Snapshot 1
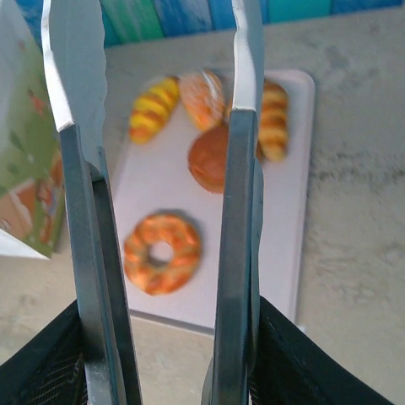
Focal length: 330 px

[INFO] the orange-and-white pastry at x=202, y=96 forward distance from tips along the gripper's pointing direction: 40.7 centimetres
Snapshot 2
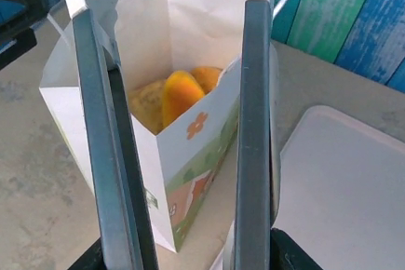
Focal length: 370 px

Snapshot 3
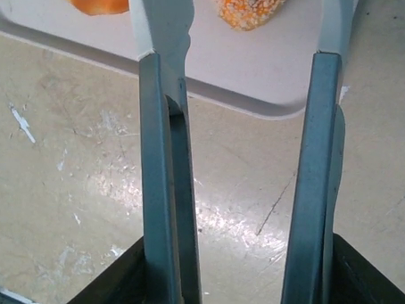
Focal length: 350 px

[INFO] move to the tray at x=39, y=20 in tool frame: 15.0 centimetres left, then 2.7 centimetres up, then 19.5 centimetres forward
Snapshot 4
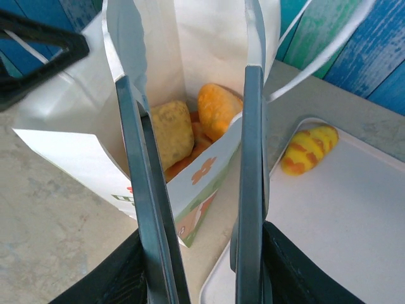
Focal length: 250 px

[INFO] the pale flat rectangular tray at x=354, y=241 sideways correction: 23.1 centimetres right
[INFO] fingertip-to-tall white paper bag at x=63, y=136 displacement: 8.9 centimetres left, then 1.0 centimetres up, then 6.9 centimetres forward
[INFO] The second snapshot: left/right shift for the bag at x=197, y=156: 0.4 centimetres right
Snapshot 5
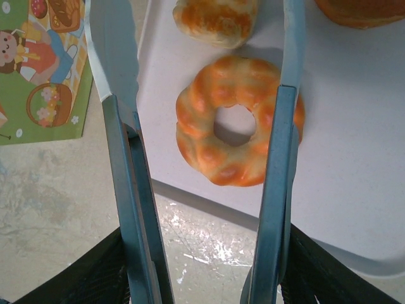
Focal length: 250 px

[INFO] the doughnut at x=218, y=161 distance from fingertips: 10.8 centimetres
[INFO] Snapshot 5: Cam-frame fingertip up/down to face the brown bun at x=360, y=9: Up
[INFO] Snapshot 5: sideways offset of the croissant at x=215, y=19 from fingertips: 0.6 centimetres right
